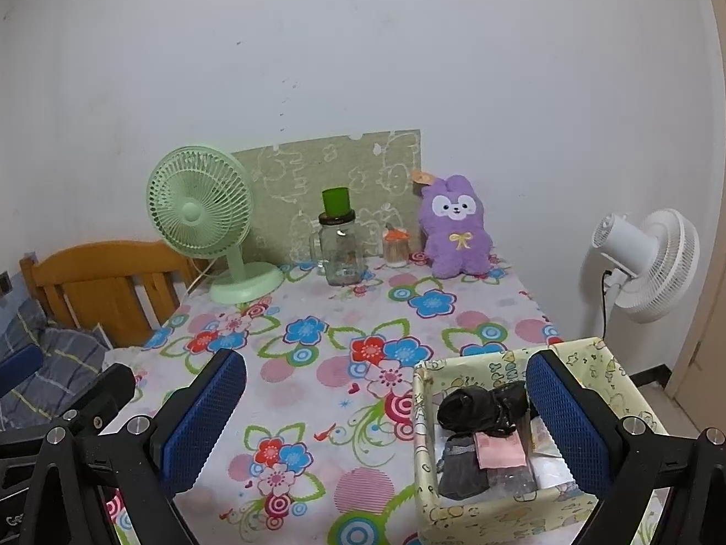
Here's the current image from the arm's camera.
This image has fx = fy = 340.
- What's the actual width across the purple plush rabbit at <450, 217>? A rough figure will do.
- Close to 5 inches.
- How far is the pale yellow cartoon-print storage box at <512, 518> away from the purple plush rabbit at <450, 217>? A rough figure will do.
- Around 22 inches.
